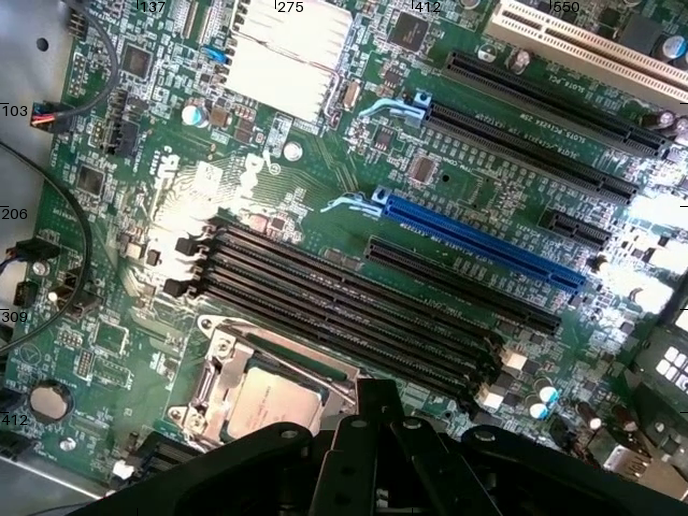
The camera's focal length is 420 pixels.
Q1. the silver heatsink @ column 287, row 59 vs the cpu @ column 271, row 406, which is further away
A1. cpu

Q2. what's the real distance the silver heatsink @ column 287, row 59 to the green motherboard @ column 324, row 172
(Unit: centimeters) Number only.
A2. 4.7

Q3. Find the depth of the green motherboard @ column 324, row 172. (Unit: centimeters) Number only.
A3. 18.4

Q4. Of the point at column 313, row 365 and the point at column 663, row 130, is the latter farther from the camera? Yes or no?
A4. no

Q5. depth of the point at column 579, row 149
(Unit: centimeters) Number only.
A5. 17.1

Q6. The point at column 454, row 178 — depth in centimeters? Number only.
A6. 17.9

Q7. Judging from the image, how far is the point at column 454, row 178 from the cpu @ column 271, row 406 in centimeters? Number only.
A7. 13.6

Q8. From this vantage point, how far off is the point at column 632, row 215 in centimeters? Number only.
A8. 17.5

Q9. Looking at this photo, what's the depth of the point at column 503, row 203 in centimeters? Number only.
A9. 17.9

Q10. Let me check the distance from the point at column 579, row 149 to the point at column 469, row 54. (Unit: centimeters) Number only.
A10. 5.9

